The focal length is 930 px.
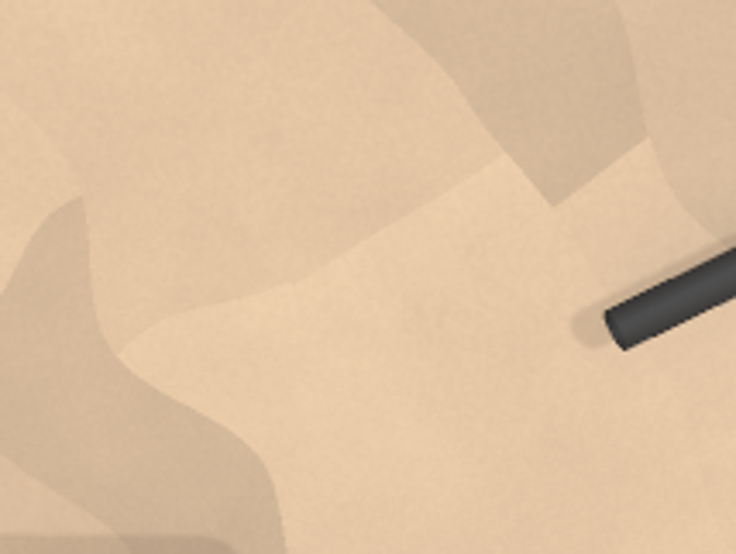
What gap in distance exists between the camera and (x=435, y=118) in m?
0.12

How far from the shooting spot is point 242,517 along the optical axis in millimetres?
122

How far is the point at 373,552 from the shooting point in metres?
0.12

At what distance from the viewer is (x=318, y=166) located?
11.5 centimetres

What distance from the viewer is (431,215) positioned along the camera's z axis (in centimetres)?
11.8

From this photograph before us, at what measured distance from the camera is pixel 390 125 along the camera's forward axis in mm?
115

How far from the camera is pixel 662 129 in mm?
119

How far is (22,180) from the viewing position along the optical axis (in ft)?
0.36

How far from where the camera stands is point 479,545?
0.13m
